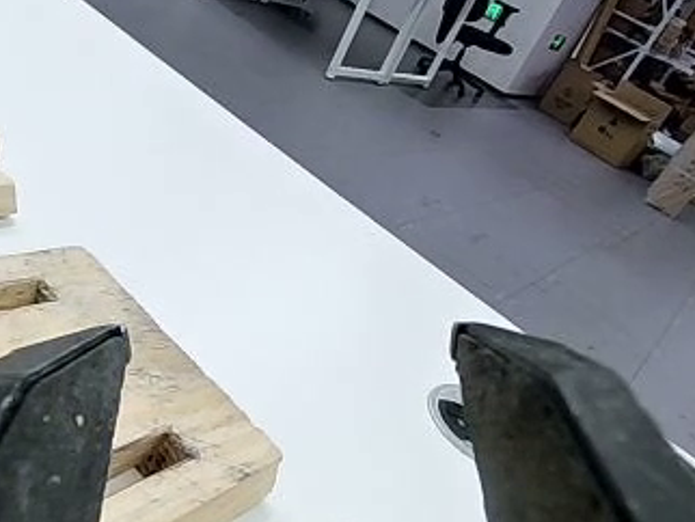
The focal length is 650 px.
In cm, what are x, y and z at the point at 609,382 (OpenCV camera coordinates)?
(2.9, 1.4, 7.4)

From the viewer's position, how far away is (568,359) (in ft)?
0.262

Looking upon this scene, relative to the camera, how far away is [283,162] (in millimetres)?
533

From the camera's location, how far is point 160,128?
1.606 feet

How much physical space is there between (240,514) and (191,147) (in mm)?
316

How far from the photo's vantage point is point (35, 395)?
0.069 m

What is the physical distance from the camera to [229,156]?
1.642 feet

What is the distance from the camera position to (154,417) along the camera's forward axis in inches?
8.72

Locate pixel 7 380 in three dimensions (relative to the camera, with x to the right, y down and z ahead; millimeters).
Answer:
(-37, 13, 69)

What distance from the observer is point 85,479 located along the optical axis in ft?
0.270

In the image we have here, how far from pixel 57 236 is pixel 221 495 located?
18.6 cm

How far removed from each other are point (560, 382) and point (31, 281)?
0.770 feet

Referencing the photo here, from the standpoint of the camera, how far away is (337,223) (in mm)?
484

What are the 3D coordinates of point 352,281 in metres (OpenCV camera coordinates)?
(0.003, 0.014, 0.424)

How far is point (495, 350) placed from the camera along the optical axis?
88mm
